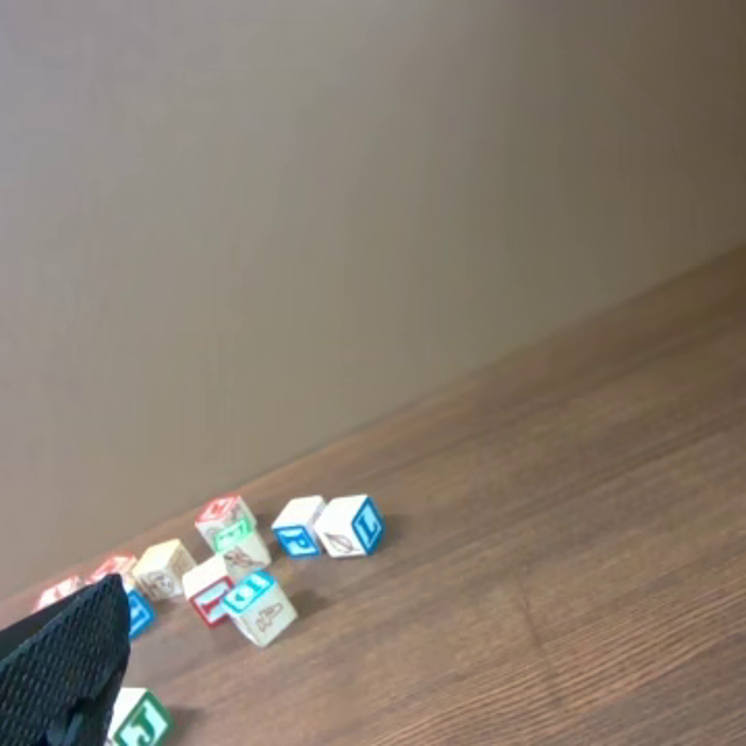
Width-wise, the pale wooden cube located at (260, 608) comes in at 1.6 inches.
